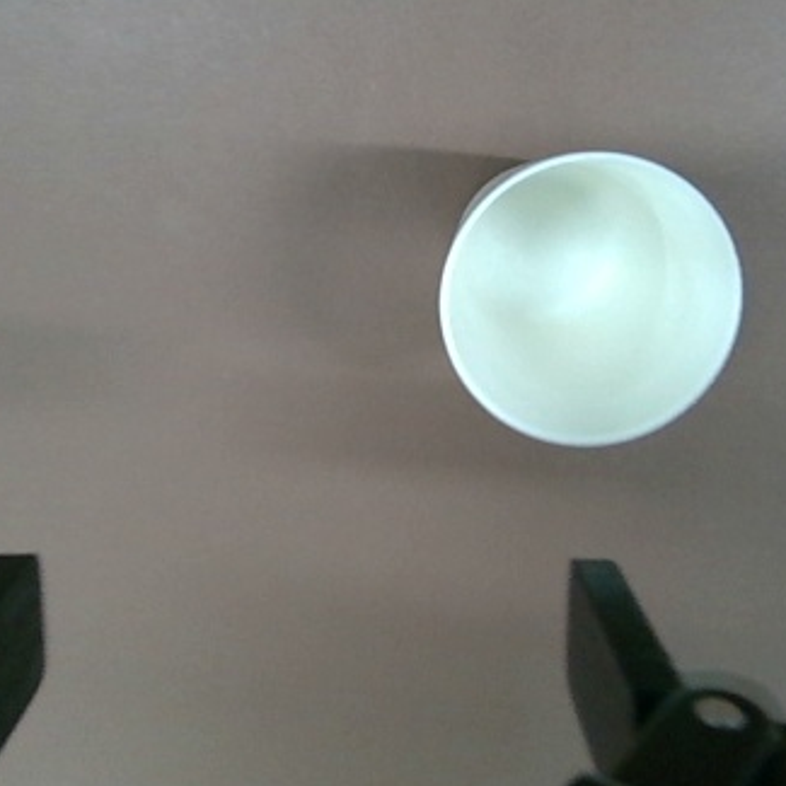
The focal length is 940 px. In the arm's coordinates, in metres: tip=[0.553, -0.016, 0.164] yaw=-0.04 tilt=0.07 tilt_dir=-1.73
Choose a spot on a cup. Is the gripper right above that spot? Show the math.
Cup: pixel (593, 274)
Spot straight below the gripper: (337, 364)
Offset right in the picture ≈ 0.088 m
Offset up in the picture ≈ 0.032 m
Picture right, in the arm's axes = (cos(yaw), sin(yaw)) = (cos(-0.04), sin(-0.04)) = (0.999, -0.040)
Picture up, in the arm's axes = (-sin(yaw), cos(yaw)) = (0.040, 0.999)
Move = offset right × picture right + offset up × picture up = 0.088 × (0.999, -0.040) + 0.032 × (0.040, 0.999) = (0.089, 0.028) m
Goal = tip + move = (0.553, -0.016) + (0.089, 0.028) = (0.642, 0.012) m
Length of the move = √(0.089² + 0.028²) = 0.093 m
Lined up (within 0.02 m)? 0.093 ≥ 0.02, so no
